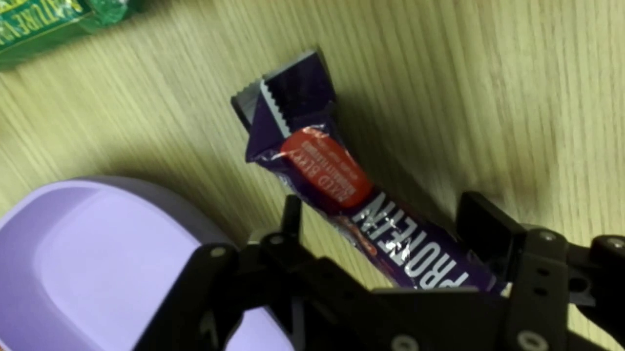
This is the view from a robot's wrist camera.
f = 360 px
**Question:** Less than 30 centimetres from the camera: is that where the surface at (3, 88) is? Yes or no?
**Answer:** yes

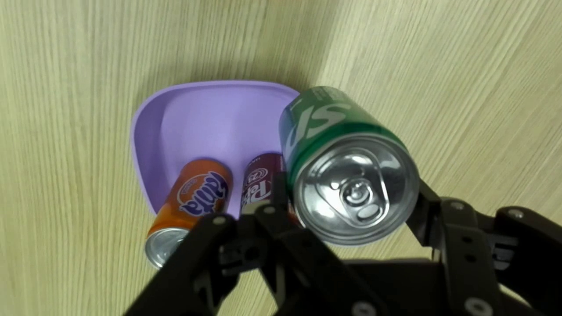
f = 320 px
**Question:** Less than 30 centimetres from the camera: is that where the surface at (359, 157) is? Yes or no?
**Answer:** yes

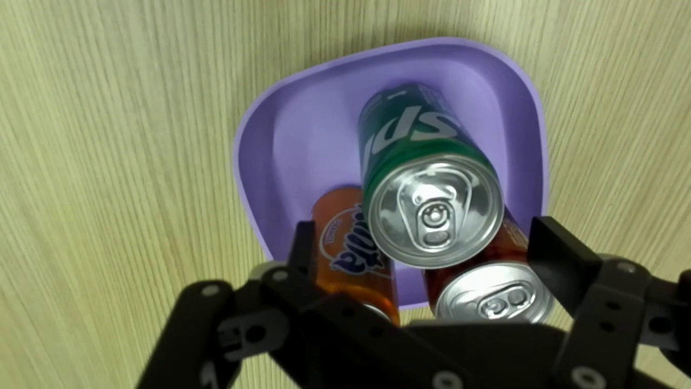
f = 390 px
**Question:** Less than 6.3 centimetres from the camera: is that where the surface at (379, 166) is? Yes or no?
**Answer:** no

